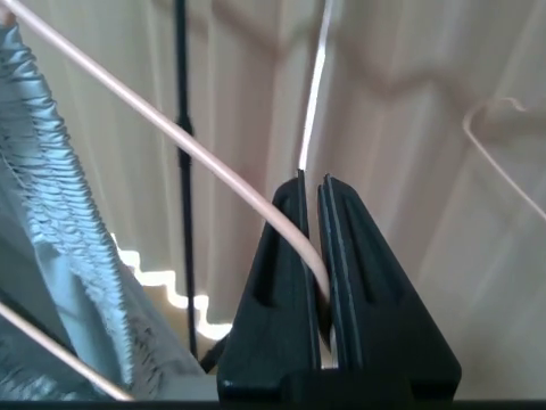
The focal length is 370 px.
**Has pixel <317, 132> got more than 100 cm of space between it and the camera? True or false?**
False

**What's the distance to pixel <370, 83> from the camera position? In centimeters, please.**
Looks like 56.4 cm.

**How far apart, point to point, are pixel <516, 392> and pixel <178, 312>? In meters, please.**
1.030 m or so.

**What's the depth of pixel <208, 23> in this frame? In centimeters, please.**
I'd say 64.9 cm.

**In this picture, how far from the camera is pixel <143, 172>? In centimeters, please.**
Roughly 99.2 cm.

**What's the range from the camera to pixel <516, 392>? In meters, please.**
I'd say 0.739 m.

